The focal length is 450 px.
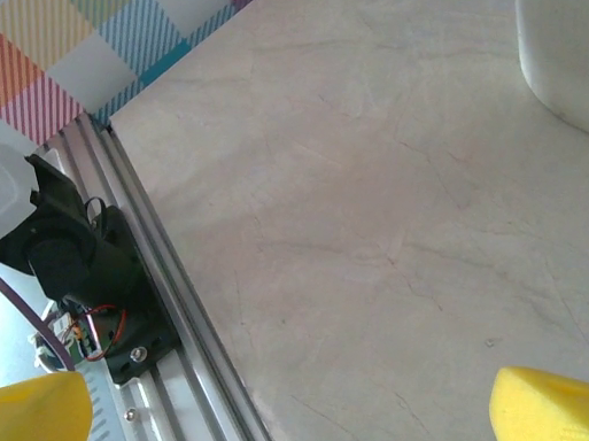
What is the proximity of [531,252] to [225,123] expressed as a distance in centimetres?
33.4

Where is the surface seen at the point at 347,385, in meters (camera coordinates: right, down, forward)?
(0.037, 0.117, 0.321)

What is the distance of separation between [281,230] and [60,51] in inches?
15.95

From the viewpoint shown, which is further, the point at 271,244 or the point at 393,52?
the point at 393,52

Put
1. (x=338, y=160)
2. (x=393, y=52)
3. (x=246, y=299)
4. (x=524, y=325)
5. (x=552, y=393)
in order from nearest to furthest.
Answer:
(x=552, y=393) → (x=524, y=325) → (x=246, y=299) → (x=338, y=160) → (x=393, y=52)

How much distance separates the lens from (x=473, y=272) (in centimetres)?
32.5

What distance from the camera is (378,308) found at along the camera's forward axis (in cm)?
33.9

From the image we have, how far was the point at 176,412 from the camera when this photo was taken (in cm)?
36.1

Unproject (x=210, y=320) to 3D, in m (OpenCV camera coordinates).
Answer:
(-0.073, 0.087, 0.389)

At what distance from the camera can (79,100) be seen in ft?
2.056

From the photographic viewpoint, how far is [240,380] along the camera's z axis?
13.97 inches

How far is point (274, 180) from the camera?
43.7cm

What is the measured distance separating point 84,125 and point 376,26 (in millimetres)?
411

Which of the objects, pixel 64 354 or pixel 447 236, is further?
pixel 64 354

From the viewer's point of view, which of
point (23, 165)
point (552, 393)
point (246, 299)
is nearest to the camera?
point (552, 393)

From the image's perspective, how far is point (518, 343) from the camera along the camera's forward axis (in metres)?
0.293

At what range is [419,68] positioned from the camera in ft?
1.427

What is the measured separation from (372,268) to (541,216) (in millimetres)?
126

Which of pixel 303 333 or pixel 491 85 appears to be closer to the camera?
pixel 303 333

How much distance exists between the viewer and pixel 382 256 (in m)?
0.357

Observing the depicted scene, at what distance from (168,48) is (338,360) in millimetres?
519

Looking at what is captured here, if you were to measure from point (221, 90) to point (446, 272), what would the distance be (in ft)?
1.138

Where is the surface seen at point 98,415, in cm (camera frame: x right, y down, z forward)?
(-17.3, 17.1, 38.8)
